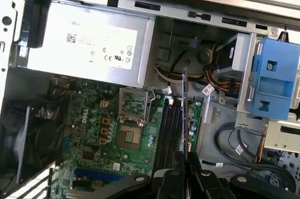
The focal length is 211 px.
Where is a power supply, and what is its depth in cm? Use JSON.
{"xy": [85, 43], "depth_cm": 22.8}
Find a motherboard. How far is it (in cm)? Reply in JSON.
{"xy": [101, 129], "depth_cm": 37.5}
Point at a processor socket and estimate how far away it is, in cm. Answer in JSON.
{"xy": [131, 117], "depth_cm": 37.0}
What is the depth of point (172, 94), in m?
0.371
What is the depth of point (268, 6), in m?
0.213
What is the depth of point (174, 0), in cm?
21.3
